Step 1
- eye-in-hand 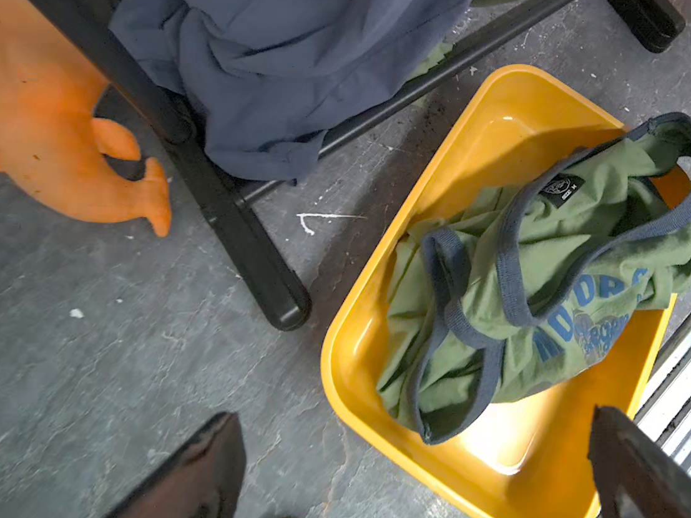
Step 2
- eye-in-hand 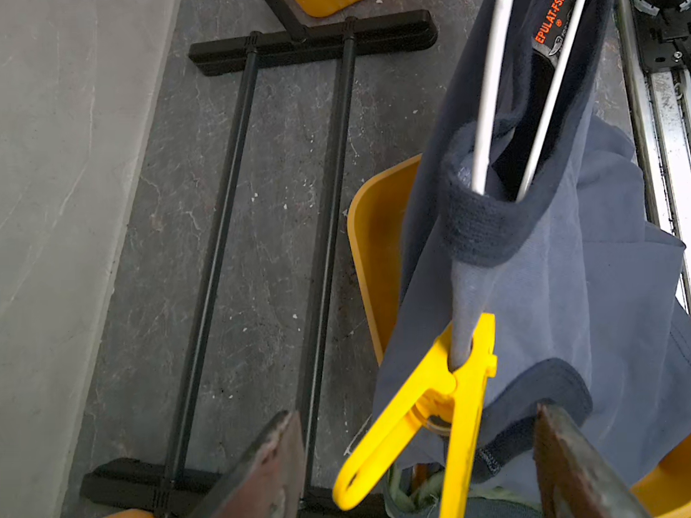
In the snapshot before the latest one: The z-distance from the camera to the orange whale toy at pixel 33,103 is 37.1 centimeters.
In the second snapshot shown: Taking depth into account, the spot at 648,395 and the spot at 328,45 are 54.5 centimeters apart.
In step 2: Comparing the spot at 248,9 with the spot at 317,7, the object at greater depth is the spot at 248,9.
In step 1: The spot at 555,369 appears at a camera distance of 32.9 centimeters.
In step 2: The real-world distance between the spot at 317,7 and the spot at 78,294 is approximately 50.2 centimeters.
